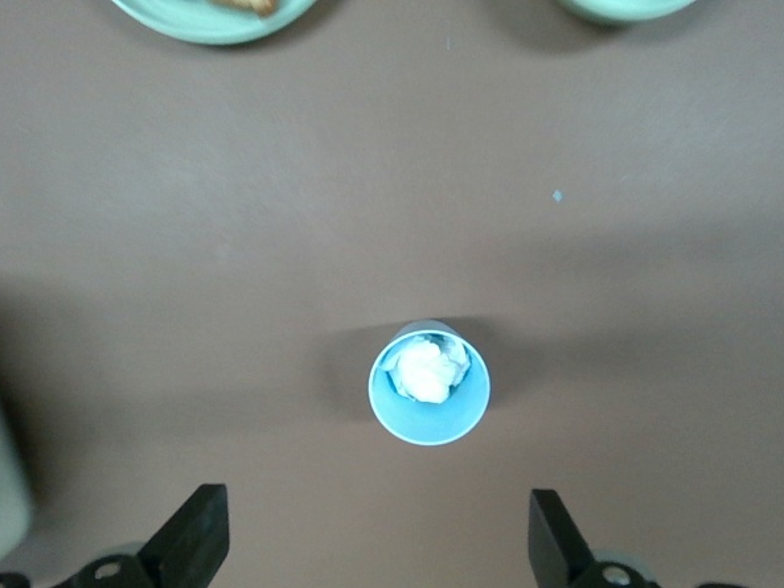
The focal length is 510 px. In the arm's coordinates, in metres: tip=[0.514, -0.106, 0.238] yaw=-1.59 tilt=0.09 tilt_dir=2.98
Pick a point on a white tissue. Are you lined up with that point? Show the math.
White tissue: pixel (429, 364)
Where the gripper would land: (400, 359)
Offset right in the picture ≈ 0.020 m
Offset up in the picture ≈ -0.003 m
Picture right, in the arm's axes = (cos(yaw), sin(yaw)) = (cos(-1.59), sin(-1.59)) = (-0.019, -1.000)
Picture up, in the arm's axes = (-sin(yaw), cos(yaw)) = (1.000, -0.019)
Move = offset right × picture right + offset up × picture up = 0.020 × (-0.019, -1.000) + (-0.003) × (1.000, -0.019) = (-0.003, -0.020) m
Goal = tip + move = (0.514, -0.106) + (-0.003, -0.020) = (0.511, -0.126) m
Length of the move = √((-0.003)² + (-0.020)²) = 0.02022 m
Lined up (within 0.02 m)? 0.02022 ≥ 0.02, so no
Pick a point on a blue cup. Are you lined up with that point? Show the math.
Blue cup: pixel (421, 423)
Where the gripper would land: (400, 359)
Offset right in the picture ≈ 0.014 m
Offset up in the picture ≈ -0.043 m
Picture right, in the arm's axes = (cos(yaw), sin(yaw)) = (cos(-1.59), sin(-1.59)) = (-0.019, -1.000)
Picture up, in the arm's axes = (-sin(yaw), cos(yaw)) = (1.000, -0.019)
Move = offset right × picture right + offset up × picture up = 0.014 × (-0.019, -1.000) + (-0.043) × (1.000, -0.019) = (-0.043, -0.013) m
Goal = tip + move = (0.514, -0.106) + (-0.043, -0.013) = (0.471, -0.119) m
Length of the move = √((-0.043)² + (-0.013)²) = 0.045 m
Lined up (within 0.02 m)? 0.045 ≥ 0.02, so no
